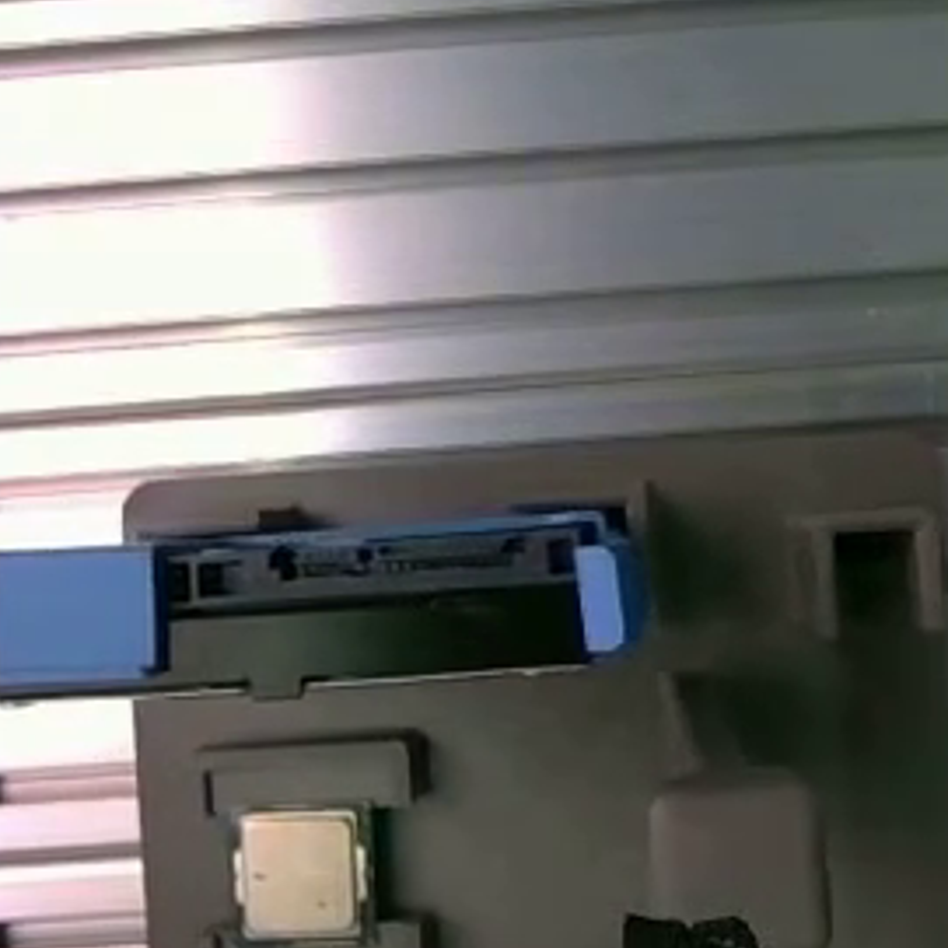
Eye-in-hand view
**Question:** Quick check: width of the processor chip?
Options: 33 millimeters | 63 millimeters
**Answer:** 33 millimeters

